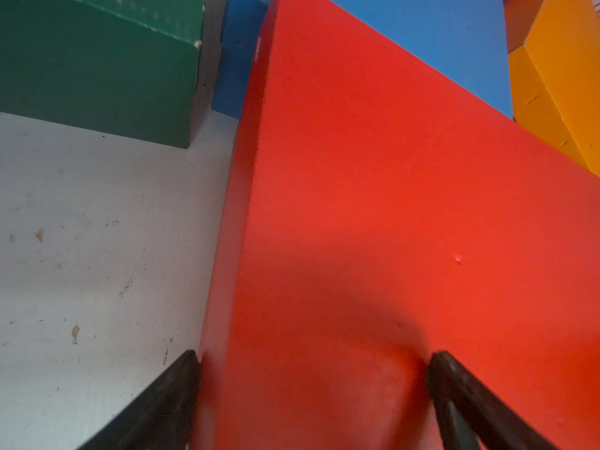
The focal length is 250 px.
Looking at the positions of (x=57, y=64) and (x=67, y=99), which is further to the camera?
(x=67, y=99)

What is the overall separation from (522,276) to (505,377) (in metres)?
0.053

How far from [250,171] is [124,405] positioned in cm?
18.3

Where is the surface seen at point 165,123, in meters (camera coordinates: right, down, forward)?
(-0.090, -0.065, 0.176)

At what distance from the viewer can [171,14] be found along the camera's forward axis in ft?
0.355

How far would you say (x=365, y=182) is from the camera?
106 millimetres

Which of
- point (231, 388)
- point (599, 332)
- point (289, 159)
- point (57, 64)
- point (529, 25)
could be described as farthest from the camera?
point (529, 25)

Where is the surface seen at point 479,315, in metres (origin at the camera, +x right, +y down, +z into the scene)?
(0.085, 0.040, 0.116)

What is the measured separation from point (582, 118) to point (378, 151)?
406mm

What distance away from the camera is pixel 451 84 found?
0.145 m

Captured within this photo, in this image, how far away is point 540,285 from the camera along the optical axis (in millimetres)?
140

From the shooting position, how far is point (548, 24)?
30.8 centimetres

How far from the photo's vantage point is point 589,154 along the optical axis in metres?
0.310

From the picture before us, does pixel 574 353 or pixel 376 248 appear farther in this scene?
pixel 574 353

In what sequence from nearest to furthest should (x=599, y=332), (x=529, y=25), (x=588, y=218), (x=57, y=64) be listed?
(x=57, y=64), (x=599, y=332), (x=588, y=218), (x=529, y=25)

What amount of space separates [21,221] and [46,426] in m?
0.118

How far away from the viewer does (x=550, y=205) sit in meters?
0.162

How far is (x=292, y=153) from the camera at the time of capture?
96mm

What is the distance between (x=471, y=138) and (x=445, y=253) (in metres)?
0.072

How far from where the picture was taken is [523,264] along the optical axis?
0.450 ft

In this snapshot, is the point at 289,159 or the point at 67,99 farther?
the point at 67,99

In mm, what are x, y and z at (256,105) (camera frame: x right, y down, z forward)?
(-18, -47, 108)

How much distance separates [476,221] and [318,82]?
0.103 metres
